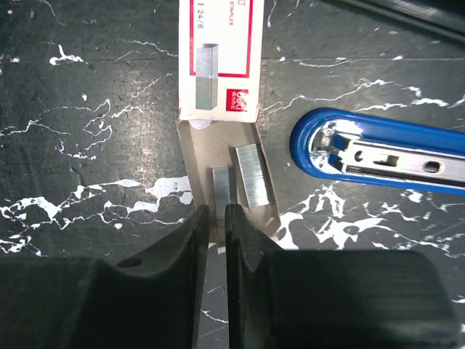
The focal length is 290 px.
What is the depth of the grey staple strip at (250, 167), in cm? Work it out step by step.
Actual size ≈ 3.4 cm
Opposite edges: (246, 145), (259, 206)
Size in the image = √((259 - 246)² + (206 - 145)²) = 62 px
Depth = focal length × actual size / size in the image = 290 × 3.4 / 62 = 15.9 cm
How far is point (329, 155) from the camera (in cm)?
14.5
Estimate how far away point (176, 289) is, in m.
0.069
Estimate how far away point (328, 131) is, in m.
0.144
